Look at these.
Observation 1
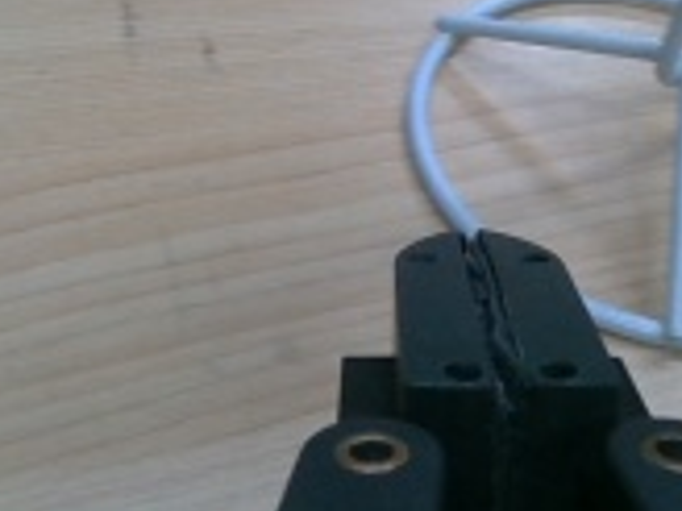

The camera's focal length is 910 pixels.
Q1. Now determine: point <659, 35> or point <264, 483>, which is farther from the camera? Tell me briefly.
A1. Point <659, 35>.

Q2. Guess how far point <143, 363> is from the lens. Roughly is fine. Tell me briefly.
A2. Maybe 8 inches.

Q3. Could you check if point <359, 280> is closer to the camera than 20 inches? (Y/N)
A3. Y

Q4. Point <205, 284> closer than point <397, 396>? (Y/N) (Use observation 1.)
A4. N

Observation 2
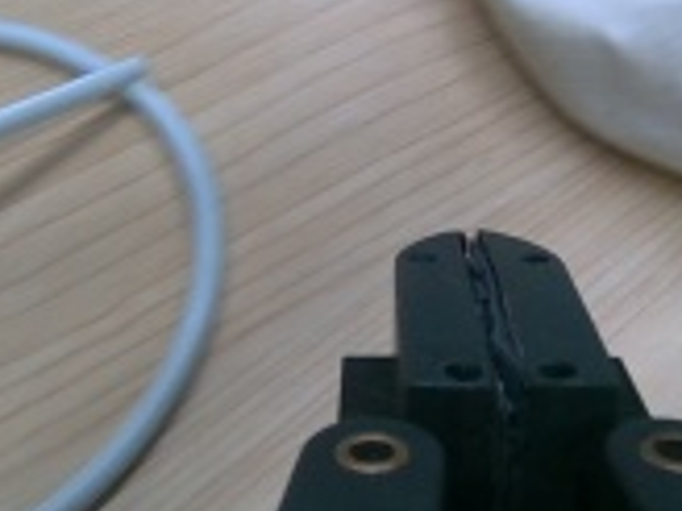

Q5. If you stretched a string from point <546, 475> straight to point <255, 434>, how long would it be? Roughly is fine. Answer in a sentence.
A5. They're about 4 inches apart.

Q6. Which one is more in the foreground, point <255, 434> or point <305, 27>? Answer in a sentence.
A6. The nearer one is point <255, 434>.

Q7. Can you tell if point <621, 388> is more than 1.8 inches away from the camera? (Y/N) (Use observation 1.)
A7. Y

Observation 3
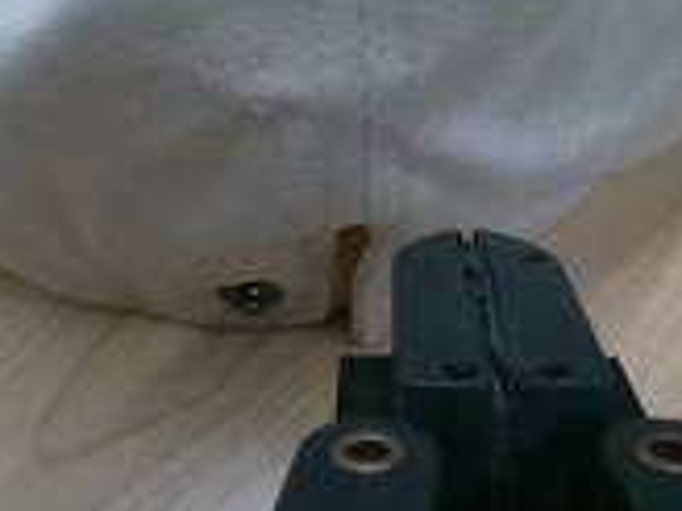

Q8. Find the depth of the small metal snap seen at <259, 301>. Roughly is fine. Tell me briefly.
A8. Estimated at 6 inches.

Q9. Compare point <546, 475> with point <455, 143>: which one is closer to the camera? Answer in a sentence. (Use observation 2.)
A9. That would be point <546, 475>.

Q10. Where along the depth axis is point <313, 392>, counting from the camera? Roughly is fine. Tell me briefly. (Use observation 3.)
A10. Looks like 6 inches.

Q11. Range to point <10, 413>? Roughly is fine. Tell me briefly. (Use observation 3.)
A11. 6 inches.

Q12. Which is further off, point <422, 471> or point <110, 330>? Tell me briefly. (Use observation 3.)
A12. Looks like point <110, 330>.

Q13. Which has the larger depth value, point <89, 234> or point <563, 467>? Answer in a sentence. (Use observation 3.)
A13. Point <89, 234> is the more distant one.

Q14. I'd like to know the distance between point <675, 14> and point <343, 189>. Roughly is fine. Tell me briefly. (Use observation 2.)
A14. roughly 3 inches

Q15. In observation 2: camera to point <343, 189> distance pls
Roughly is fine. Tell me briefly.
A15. Close to 7 inches.

